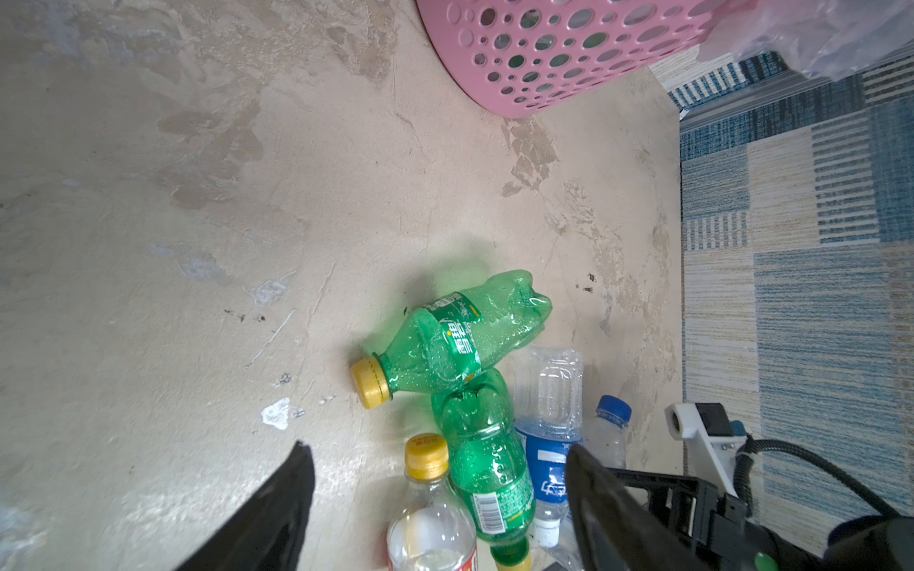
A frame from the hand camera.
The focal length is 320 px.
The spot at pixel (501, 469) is 0.058 m above the floor.
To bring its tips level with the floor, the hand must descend 0.142 m.
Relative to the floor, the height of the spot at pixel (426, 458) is 0.041 m.
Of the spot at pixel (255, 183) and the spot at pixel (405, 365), the spot at pixel (255, 183) is lower.
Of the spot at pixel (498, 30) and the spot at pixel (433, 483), the spot at pixel (498, 30) is higher.
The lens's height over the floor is 0.220 m.
